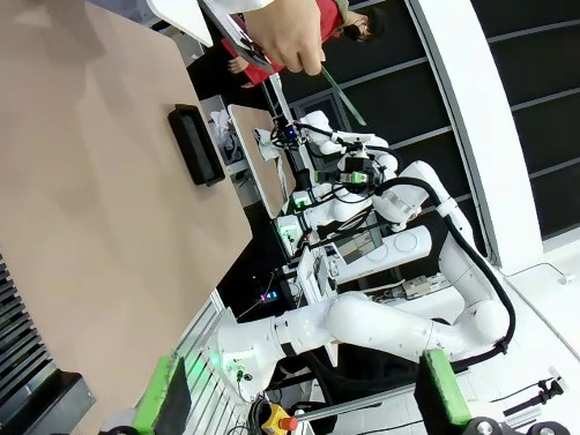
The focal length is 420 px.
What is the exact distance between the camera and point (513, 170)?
14.184ft

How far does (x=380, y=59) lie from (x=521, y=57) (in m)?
1.71

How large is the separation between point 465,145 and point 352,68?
155.1 centimetres

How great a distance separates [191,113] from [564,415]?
3.07 m

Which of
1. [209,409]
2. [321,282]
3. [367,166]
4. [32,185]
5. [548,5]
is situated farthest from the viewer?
[548,5]

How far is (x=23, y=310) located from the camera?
303mm

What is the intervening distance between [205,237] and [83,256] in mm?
383

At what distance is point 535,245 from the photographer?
175.98 inches

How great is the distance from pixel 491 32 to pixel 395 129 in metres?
1.67

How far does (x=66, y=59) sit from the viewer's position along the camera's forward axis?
52.5 centimetres

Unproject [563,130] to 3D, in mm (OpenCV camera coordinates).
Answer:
(3323, -1119, 4301)

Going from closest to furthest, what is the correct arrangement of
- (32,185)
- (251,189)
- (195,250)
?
1. (32,185)
2. (195,250)
3. (251,189)

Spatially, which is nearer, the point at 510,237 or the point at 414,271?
the point at 510,237

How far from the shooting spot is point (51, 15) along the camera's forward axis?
0.51 meters

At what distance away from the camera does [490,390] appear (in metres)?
2.97

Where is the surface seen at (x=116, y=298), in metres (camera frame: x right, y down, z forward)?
(-0.216, 0.097, 0.482)

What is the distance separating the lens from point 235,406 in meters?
0.96

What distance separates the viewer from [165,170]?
752mm

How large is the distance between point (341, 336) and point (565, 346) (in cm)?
316.2

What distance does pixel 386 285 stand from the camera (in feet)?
16.54

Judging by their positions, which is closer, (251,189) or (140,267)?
(140,267)

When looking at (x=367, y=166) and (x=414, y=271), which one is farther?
(x=414, y=271)

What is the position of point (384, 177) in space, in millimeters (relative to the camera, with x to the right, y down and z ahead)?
(237, -104, 1039)
